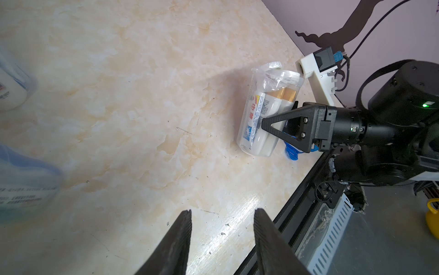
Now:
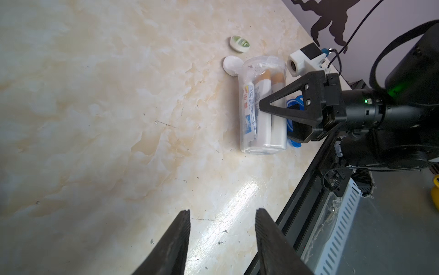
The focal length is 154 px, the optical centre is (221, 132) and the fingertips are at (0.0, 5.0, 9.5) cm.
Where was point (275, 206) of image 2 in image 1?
[272, 209]
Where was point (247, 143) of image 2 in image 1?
[249, 151]
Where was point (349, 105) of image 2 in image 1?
[338, 121]
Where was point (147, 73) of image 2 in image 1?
[172, 89]
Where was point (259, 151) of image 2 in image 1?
[260, 160]
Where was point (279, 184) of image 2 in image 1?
[276, 190]
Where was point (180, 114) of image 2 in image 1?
[196, 123]
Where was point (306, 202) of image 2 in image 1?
[300, 209]
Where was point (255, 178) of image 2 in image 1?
[255, 183]
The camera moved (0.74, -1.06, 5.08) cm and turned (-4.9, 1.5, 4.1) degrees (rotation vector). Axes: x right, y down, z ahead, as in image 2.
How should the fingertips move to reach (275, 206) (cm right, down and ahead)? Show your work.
In image 1: (272, 209)
Lens distortion: small
With the camera's turn undone = (272, 209) rotated by (4.9, -1.5, -4.1) degrees = (270, 189)
Disparity in y = 189 - 206 = -17 px
Pixels from centre = 189 - 132 = 57 px
Depth = (focal length * move down - pixels from centre * move ahead) / disparity = (154 * (-1.06) - 57 * 5.08) / (-17) = (-163.24 - 289.56) / (-17) = -452.8 / (-17) = 26.6 cm
Right of the camera ≈ 9.5 cm
Down from the camera ≈ 12.1 cm
From the fingertips = (right, down, depth) - fingertips = (9.5, 12.1, 26.6) - (0.0, 5.0, 9.5) = (9.5, 7.1, 17.1) cm
Between the fingers? no
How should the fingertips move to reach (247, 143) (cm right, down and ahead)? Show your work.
In image 1: (249, 151)
Lens distortion: small
With the camera's turn undone = (249, 151) rotated by (4.9, -1.5, -4.1) degrees = (245, 136)
Disparity in y = 136 - 143 = -7 px, too small to triangulate
Depth by eye ≈ 23.4 cm
Right of the camera = (x - centre x) * depth / focal length = (247 - 221) * 23.4 / 154 = 4.0 cm
Down from the camera = (y - centre y) * depth / focal length = (143 - 132) * 23.4 / 154 = 1.7 cm
From the fingertips = (right, down, depth) - fingertips = (4.0, 1.7, 23.4) - (0.0, 5.0, 9.5) = (4.0, -3.3, 13.9) cm
Between the fingers? no
